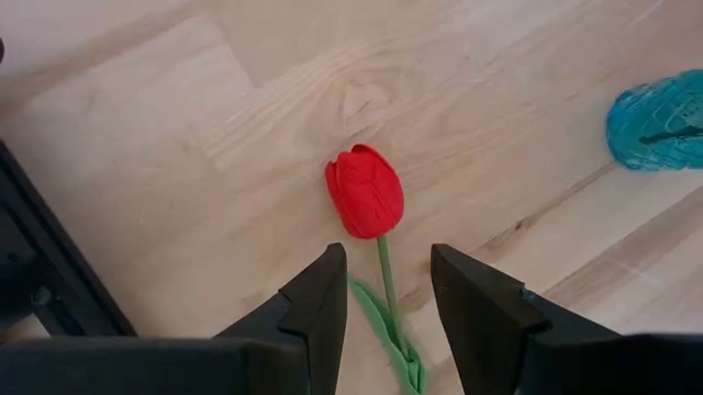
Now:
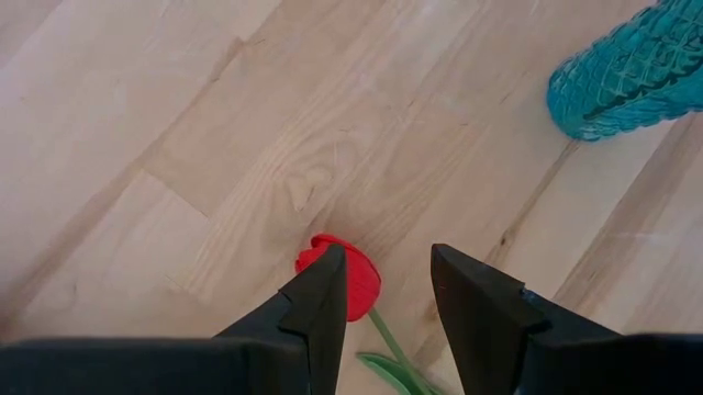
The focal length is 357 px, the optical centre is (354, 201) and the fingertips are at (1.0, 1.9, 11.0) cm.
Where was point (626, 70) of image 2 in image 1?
out of view
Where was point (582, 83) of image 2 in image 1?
[652, 107]
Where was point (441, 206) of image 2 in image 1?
[477, 171]
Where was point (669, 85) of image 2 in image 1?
out of view
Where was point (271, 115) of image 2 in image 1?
[356, 15]
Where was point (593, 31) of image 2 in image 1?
[686, 65]
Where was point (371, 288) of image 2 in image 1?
[396, 211]
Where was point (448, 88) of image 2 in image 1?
[529, 63]
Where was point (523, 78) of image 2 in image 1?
[597, 85]
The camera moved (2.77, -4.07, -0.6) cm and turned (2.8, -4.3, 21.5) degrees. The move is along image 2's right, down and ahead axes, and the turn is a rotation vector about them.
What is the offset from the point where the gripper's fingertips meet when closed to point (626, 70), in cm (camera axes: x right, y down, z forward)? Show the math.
Same point in image 1: out of view, so can't triangulate
Depth by eye ≈ 17.0 cm
Right of the camera ≈ 13.2 cm
Down from the camera ≈ -6.3 cm
From the fingertips = (right, down, depth) - fingertips = (13.2, -6.3, 17.0) - (1.0, 1.9, 11.0) = (12.2, -8.2, 6.0) cm
Between the fingers? no
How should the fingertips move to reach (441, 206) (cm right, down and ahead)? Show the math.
Same point in image 1: (477, 171)
Lens distortion: small
Corrected for the turn = (477, 171) rotated by (-2.8, 4.3, -21.5) degrees = (489, 139)
Disparity in y = 139 - 206 = -67 px
Pixels from centre = 139 - 201 = -62 px
Depth = (focal length * move down - pixels from centre * move ahead) / disparity = (357 * (-4.07) - (-62) * (-0.6)) / (-67) = (-1452.99 - 37.2) / (-67) = -1490.19 / (-67) = 22.2 cm
Right of the camera = (x - centre x) * depth / focal length = (441 - 354) * 22.2 / 357 = 5.4 cm
Down from the camera = (y - centre y) * depth / focal length = (206 - 201) * 22.2 / 357 = 0.3 cm
From the fingertips = (right, down, depth) - fingertips = (5.4, 0.3, 22.2) - (1.0, 1.9, 11.0) = (4.4, -1.6, 11.2) cm
Between the fingers? no
